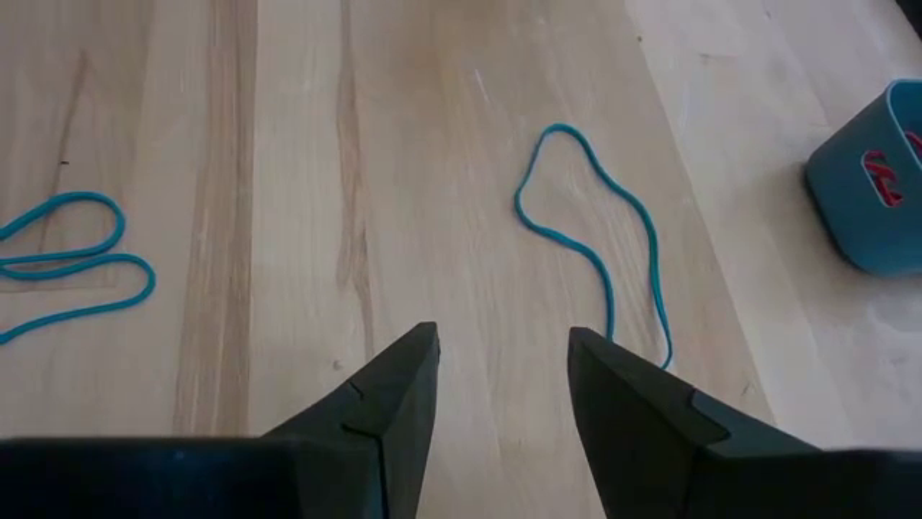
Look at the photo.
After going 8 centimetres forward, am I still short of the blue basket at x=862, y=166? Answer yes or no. yes
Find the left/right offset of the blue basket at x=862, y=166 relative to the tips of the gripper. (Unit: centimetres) 21 centimetres right
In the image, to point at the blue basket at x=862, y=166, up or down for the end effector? up
